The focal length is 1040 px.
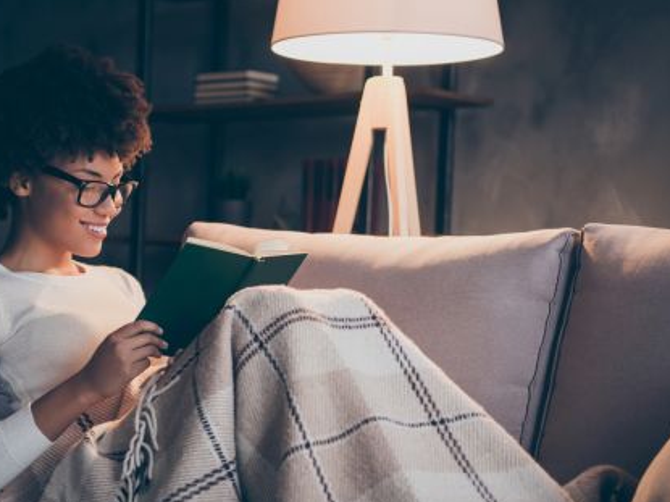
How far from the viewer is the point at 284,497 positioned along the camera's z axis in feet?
3.58

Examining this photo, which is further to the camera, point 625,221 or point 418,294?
point 625,221

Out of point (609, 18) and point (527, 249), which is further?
point (609, 18)

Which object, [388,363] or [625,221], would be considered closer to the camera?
[388,363]

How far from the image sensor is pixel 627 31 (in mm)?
2750

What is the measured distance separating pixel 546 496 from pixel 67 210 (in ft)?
2.78

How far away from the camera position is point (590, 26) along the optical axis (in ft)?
9.23

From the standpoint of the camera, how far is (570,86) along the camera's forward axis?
285 centimetres

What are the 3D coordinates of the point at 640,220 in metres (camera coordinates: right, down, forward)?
(0.80, -0.08, 2.73)

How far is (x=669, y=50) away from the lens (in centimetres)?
268

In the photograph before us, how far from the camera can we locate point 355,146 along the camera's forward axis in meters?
2.24

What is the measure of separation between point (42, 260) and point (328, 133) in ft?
6.05

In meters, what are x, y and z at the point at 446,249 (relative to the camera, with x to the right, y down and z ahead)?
(0.18, 0.00, 1.64)

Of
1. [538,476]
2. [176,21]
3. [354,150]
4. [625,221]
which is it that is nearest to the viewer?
[538,476]

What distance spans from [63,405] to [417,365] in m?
0.47

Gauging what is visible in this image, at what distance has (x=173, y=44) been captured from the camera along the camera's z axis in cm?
380

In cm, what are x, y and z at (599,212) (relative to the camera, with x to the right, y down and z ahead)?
(71, -10, 280)

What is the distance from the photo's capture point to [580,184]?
2.83 m

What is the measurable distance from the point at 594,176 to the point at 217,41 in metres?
1.47

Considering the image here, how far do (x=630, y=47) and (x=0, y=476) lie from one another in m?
2.04

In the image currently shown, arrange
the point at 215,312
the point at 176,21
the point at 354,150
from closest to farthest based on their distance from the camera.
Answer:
the point at 215,312 < the point at 354,150 < the point at 176,21

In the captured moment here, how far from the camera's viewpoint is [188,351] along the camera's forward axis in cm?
126

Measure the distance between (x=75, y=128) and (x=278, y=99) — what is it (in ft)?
4.86
